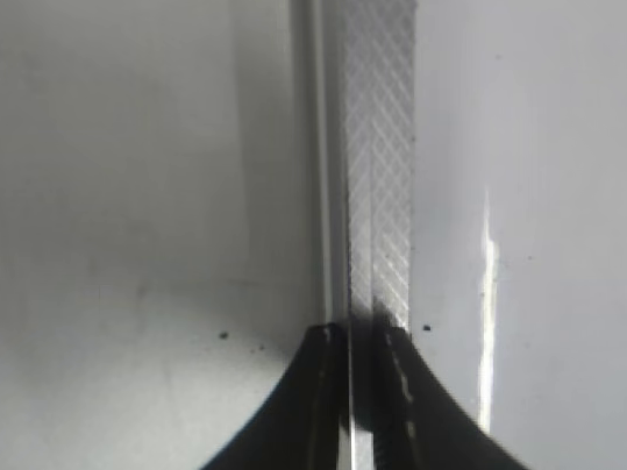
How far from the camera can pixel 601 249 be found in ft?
0.45

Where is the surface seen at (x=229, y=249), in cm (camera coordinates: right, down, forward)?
(-1.6, 0.3, 11.2)

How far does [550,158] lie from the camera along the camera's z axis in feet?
0.41

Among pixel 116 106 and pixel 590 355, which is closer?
pixel 116 106

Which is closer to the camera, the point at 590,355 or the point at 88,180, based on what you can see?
the point at 88,180

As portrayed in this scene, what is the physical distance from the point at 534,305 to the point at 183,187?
0.285ft

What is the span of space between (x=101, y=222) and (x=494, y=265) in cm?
8.4

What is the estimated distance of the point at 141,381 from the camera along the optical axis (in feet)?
0.38

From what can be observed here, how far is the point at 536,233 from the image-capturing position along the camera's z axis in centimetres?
13.1

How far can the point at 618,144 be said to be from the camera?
0.13 m

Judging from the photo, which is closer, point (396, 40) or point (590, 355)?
point (396, 40)

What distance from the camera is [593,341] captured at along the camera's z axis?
14.6cm

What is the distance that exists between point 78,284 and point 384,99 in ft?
0.21

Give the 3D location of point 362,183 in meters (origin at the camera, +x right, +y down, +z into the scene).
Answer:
(0.009, -0.010, 0.107)

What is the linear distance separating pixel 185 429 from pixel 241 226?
0.04 m

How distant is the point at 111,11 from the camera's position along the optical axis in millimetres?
94

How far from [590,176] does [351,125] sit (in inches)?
2.46

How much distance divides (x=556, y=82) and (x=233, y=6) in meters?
0.07

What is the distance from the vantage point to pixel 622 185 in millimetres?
133

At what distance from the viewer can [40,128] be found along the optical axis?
97mm

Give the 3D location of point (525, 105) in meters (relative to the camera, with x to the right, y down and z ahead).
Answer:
(0.045, -0.028, 0.120)
